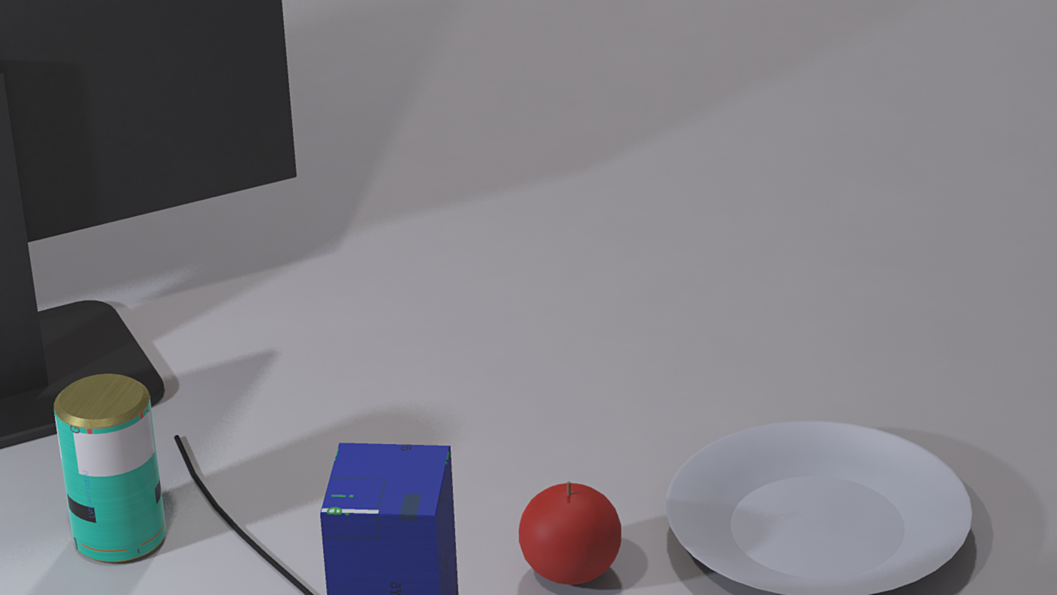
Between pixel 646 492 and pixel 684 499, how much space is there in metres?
0.047

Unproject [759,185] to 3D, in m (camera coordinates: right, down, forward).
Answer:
(0.203, -0.099, 2.309)

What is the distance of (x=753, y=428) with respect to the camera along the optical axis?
1.942 metres

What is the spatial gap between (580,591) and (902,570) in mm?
221

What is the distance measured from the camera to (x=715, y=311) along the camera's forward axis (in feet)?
6.984

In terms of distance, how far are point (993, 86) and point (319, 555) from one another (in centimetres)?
92.0

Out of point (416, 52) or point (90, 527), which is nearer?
point (90, 527)

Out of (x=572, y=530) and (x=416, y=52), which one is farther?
(x=416, y=52)

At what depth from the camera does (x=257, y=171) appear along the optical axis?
2.068 meters

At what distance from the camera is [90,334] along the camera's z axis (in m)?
2.108

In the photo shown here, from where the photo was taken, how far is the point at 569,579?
1.799 m

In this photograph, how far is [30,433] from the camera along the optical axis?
199.1cm

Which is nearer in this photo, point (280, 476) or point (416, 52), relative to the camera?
point (280, 476)

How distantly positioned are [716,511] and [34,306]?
1.794 ft

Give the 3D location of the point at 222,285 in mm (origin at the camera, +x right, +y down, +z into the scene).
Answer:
(-255, -10, 2188)

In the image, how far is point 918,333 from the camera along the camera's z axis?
2091mm

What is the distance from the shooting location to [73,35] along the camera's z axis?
6.381 feet
